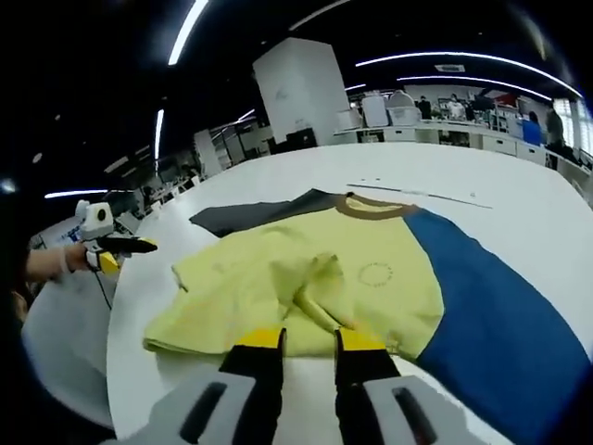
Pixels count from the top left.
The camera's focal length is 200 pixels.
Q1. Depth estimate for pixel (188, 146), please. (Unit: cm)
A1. About 444.9 centimeters.

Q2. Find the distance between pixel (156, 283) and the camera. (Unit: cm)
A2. About 26.1 centimeters.

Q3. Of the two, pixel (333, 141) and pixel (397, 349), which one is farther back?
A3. Pixel (333, 141).

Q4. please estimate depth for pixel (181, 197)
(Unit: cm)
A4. About 111.2 centimeters.

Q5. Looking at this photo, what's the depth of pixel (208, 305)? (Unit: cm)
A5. About 16.9 centimeters.

